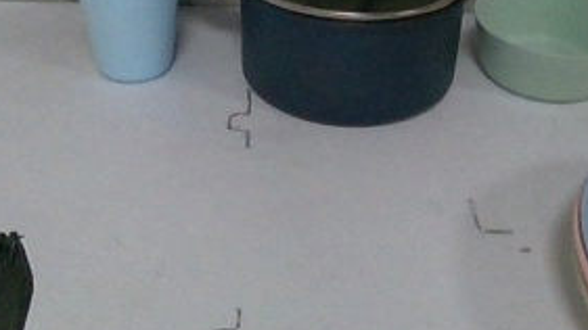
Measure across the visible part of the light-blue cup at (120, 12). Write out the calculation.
Actual span: about 6.5 cm
Edges: (84, 12), (176, 12)
Span in pixels = 176 - 84 = 92 px
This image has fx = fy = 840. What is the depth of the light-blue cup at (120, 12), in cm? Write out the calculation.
Distance from the camera = focal length * actual span / span in pixels = 840 * 6.5 / 92 = 59.3 cm
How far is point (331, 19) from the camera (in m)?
0.53
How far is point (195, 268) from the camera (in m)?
0.46
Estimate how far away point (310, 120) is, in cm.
58.3
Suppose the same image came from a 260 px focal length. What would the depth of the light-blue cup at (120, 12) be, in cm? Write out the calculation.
Distance from the camera = focal length * actual span / span in pixels = 260 * 6.5 / 92 = 18.4 cm
